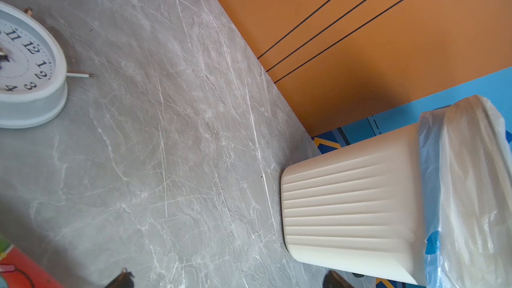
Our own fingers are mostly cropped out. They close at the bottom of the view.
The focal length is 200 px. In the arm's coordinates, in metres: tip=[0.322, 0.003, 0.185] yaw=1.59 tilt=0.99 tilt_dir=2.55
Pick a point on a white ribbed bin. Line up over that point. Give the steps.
White ribbed bin: pixel (352, 211)
Spot straight below the gripper: (122, 256)
Error right in the image ≈ 0.285 m
Error up in the image ≈ 0.052 m
Image right, in the arm's axes = (cos(yaw), sin(yaw)) = (cos(1.59), sin(1.59)) = (-0.019, 1.000)
Image up, in the arm's axes = (-sin(yaw), cos(yaw)) = (-1.000, -0.019)
Move = error right × image right + error up × image up = 0.285 × (-0.019, 1.000) + 0.052 × (-1.000, -0.019) = (-0.057, 0.284) m
New position = tip + move = (0.322, 0.003) + (-0.057, 0.284) = (0.265, 0.287) m
Length of the move = √((-0.057)² + 0.284²) = 0.290 m
Lined up before moving (within 0.02 m)? 0.290 ≥ 0.02, so no
